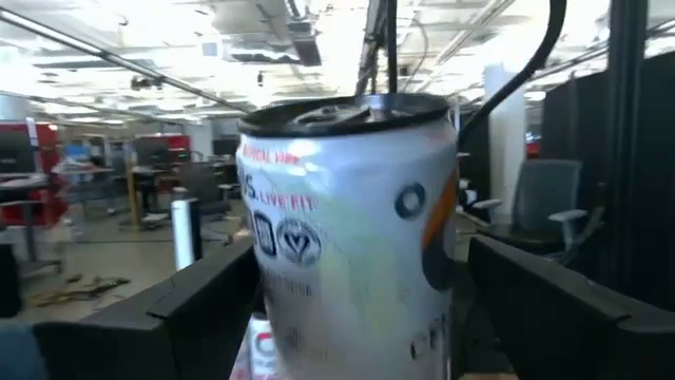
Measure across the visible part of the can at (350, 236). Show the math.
Actual span ≈ 4.8 cm
Edges: (255, 236), (454, 236)
Apparent span = 454 - 255 = 199 px
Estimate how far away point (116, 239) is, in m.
4.569
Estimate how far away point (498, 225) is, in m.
2.512
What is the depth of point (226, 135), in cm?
514.2
